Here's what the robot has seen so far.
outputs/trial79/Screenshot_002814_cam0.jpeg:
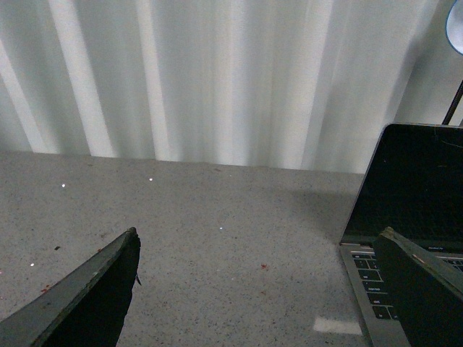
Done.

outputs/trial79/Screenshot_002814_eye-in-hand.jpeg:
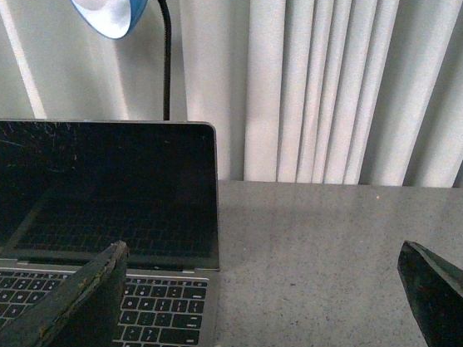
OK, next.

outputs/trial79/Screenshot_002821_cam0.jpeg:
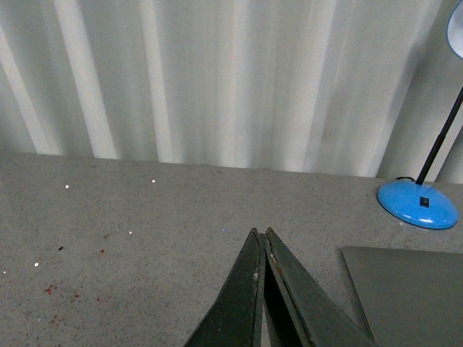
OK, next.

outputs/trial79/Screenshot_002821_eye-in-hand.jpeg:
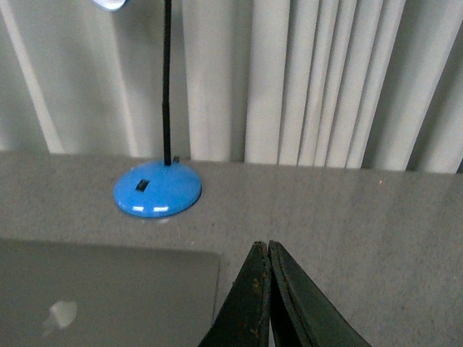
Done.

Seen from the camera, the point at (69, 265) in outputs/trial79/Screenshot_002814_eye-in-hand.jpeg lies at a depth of 435 millimetres.
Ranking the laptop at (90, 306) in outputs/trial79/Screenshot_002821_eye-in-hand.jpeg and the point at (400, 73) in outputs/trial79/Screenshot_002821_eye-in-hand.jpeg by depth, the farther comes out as the point at (400, 73) in outputs/trial79/Screenshot_002821_eye-in-hand.jpeg.
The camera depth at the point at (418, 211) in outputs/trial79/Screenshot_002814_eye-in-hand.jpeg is 539 millimetres.
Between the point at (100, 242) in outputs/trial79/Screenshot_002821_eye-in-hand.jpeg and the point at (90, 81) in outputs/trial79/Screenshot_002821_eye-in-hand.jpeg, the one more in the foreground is the point at (100, 242) in outputs/trial79/Screenshot_002821_eye-in-hand.jpeg.
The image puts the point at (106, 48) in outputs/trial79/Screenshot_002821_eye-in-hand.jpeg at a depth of 528 millimetres.
